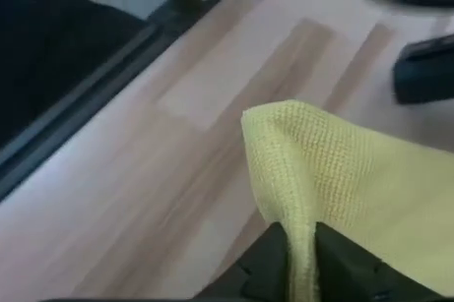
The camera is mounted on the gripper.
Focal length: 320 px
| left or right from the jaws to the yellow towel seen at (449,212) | Right. |
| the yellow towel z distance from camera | 14 cm. |
